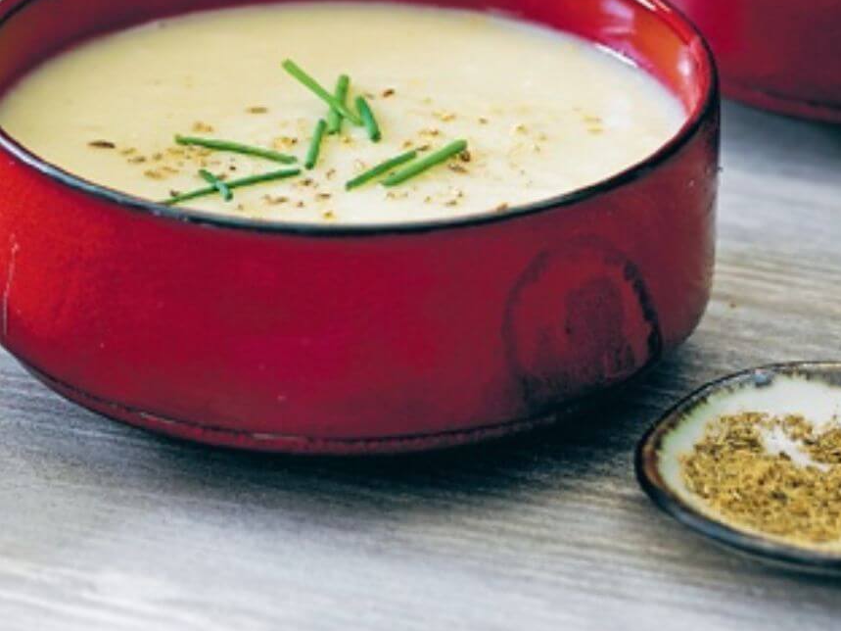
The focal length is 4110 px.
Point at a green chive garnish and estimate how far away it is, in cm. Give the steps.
Position in the image: (234, 185)
Edge pixels: (161, 202), (302, 170)
Apparent span = sqrt((302 - 161)^2 + (202 - 170)^2) = 145 px
Real span ≈ 2.6 cm
Distance from the camera = focal length * real span / apparent span = 4110 * 2.6 / 145 = 73.7 cm
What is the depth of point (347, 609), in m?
0.72
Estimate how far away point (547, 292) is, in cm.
72.6
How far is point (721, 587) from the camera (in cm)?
72.3
